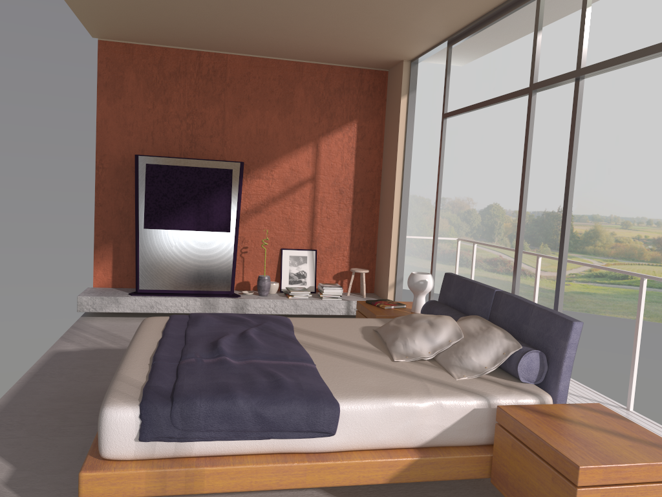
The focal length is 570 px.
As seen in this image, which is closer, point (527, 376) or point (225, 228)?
point (527, 376)

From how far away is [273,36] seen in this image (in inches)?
239

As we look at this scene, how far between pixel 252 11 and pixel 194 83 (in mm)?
1837

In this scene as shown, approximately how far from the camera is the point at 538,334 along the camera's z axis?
10.7ft

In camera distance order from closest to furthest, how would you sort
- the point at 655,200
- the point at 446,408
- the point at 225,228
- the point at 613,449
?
the point at 613,449
the point at 446,408
the point at 225,228
the point at 655,200

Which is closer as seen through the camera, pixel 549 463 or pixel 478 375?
pixel 549 463

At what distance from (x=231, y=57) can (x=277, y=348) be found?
461 cm

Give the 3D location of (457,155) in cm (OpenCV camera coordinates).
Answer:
(518, -380, 2351)

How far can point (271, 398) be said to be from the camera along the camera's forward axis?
2617 mm

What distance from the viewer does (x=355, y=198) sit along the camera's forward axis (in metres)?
7.41

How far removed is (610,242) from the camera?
2111cm

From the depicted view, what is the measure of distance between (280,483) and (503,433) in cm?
106

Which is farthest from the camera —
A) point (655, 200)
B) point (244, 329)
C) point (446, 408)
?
point (655, 200)

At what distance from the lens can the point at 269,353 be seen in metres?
3.30

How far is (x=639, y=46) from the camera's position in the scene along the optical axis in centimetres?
2033

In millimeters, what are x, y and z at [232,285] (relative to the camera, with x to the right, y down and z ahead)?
(-1154, 427, 6708)

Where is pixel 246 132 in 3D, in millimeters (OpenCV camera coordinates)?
(-1035, -1415, 7031)

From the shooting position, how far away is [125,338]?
5.68 meters

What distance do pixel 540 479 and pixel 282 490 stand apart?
129cm

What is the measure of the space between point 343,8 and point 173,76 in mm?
2648

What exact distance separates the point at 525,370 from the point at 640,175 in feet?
66.9

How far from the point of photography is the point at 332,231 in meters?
7.38
